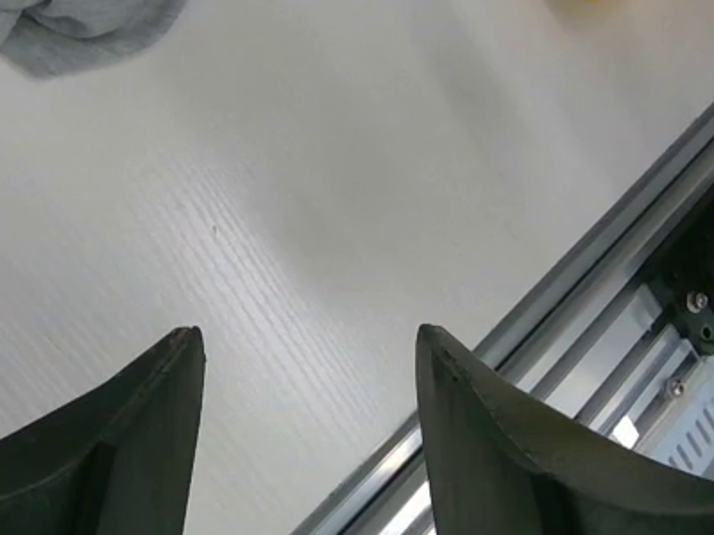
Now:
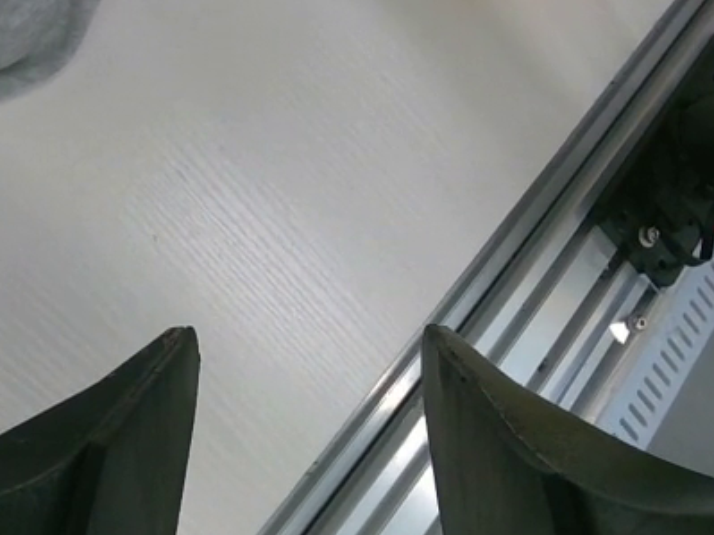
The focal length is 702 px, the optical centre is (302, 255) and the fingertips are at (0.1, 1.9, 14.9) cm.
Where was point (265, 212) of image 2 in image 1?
[324, 222]
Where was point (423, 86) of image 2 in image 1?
[489, 122]
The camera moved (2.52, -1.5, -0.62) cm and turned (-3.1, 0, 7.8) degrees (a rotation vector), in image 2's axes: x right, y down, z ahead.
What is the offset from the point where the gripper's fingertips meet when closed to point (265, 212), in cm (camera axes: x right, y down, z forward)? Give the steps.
In image 1: (324, 222)
Lens distortion: small
With the camera's turn undone = (324, 222) rotated by (3.1, 0, -7.8) degrees = (317, 181)
Disparity in x = 317 - 265 = 52 px
Pixels from centre = 317 - 302 = 15 px
Depth = (focal length * move right - pixels from centre * move ahead) / disparity = (702 * 2.52 - 15 * (-0.62)) / 52 = (1769.04 - (-9.3)) / 52 = 1778.34 / 52 = 34.2 cm
Right of the camera = (x - centre x) * depth / focal length = (265 - 302) * 34.2 / 702 = -1.8 cm
Down from the camera = (y - centre y) * depth / focal length = (212 - 255) * 34.2 / 702 = -2.1 cm
From the fingertips = (right, down, depth) - fingertips = (-1.8, -2.1, 34.2) - (0.1, 1.9, 14.9) = (-1.9, -4.0, 19.3) cm
Between the fingers? no
